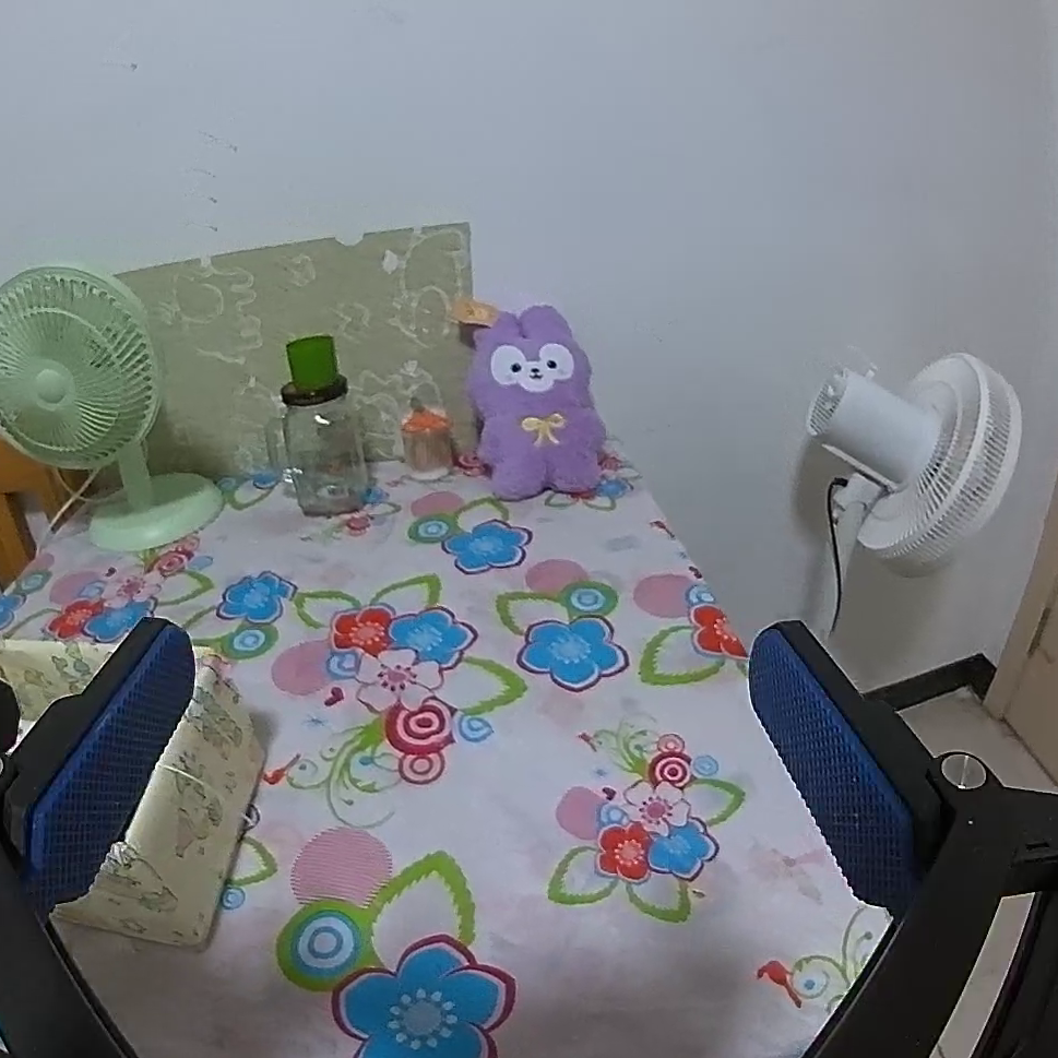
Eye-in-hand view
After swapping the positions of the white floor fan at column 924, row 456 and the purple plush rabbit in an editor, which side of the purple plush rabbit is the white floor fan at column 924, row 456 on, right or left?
left

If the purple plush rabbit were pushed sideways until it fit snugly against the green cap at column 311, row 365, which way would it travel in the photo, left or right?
left

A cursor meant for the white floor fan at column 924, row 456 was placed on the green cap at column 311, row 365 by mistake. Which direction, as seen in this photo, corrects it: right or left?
right

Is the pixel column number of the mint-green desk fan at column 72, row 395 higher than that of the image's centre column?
no

